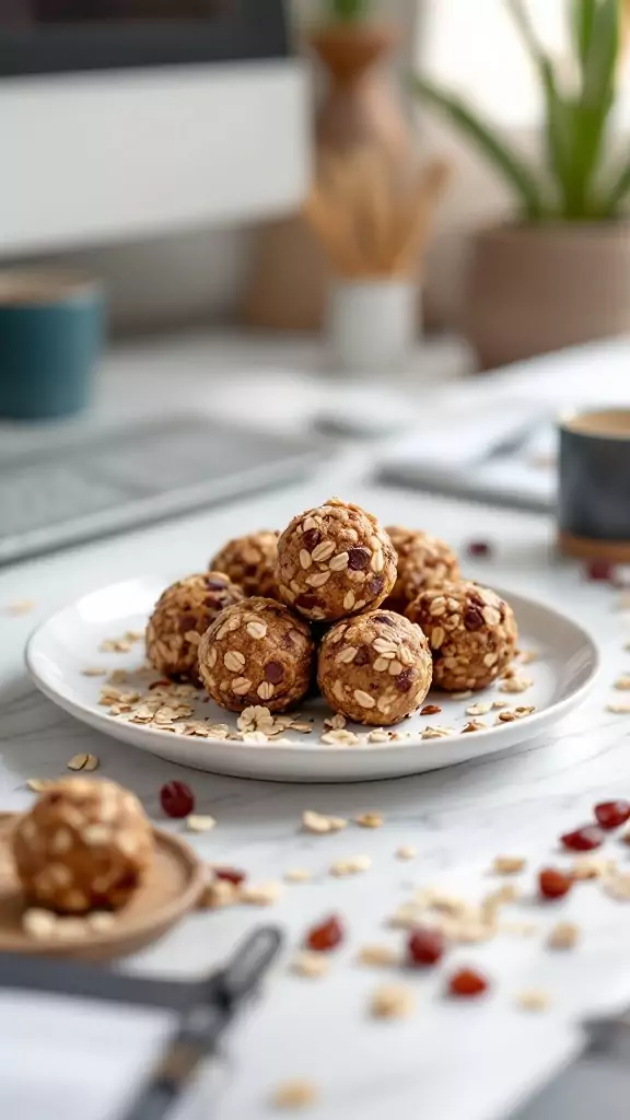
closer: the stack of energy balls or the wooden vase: the stack of energy balls
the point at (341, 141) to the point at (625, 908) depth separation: 1.01 m
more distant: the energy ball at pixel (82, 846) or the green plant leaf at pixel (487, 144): the green plant leaf
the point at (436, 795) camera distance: 0.82 m
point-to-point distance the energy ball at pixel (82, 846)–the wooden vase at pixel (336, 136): 1.12 m
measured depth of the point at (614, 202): 1.62 m
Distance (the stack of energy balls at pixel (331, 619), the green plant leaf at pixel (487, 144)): 0.83 m
